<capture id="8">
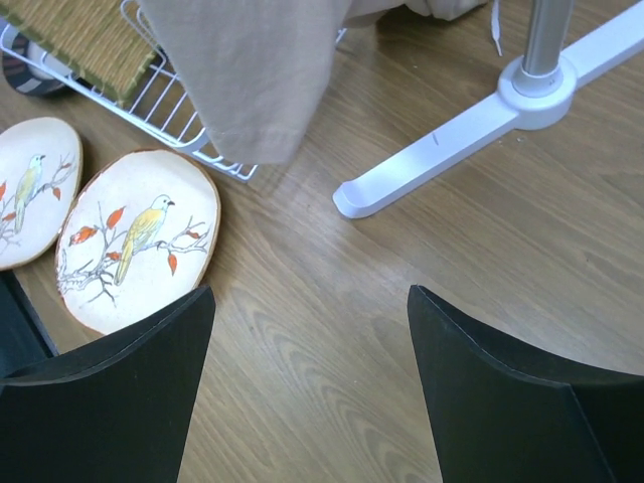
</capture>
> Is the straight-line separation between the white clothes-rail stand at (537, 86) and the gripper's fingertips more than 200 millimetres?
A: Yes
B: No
A: Yes
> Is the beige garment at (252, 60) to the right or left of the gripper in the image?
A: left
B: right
A: left
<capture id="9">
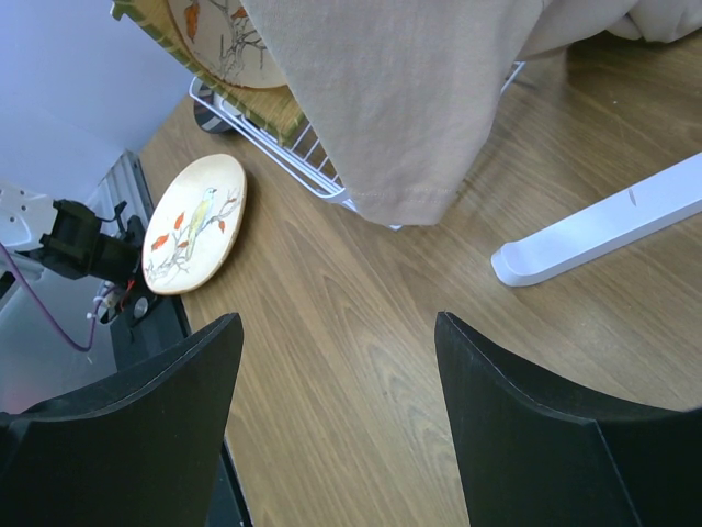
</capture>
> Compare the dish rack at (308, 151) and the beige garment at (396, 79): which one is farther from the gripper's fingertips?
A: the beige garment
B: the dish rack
B: the dish rack
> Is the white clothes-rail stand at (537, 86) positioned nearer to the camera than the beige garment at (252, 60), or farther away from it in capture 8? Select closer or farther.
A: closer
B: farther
B: farther
